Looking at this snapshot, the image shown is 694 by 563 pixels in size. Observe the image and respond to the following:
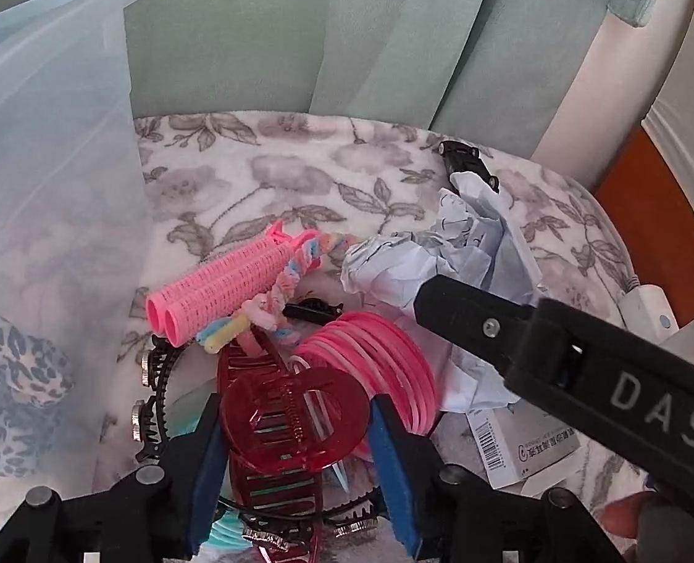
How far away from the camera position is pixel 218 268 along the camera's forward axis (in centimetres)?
16.2

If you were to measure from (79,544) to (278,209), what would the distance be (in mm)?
226

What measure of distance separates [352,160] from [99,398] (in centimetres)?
24.7

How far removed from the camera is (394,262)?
0.438 ft

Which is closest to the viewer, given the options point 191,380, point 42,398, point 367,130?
point 42,398

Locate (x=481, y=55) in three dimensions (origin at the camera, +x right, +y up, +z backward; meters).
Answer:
(0.114, 0.181, -0.250)

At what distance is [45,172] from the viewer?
3.40 inches

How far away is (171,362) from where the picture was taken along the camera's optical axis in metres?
0.156

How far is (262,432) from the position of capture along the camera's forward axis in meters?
0.107

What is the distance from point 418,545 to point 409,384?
0.075 metres

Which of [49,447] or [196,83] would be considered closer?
[49,447]

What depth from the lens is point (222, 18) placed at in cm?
21.6

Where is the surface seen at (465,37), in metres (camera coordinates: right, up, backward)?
(0.095, 0.183, -0.233)

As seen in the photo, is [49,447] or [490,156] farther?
[490,156]

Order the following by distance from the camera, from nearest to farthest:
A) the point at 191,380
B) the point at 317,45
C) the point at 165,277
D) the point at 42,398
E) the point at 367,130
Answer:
the point at 42,398 → the point at 191,380 → the point at 165,277 → the point at 317,45 → the point at 367,130

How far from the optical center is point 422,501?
0.069 meters

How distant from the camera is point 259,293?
0.554ft

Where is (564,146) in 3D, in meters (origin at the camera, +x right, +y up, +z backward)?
(0.246, 0.151, -0.352)

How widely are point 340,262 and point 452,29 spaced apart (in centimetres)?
19.5

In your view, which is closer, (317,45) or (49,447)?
(49,447)

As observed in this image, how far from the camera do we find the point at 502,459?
0.154m

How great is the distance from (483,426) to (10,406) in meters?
0.199

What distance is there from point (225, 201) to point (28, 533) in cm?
23.4
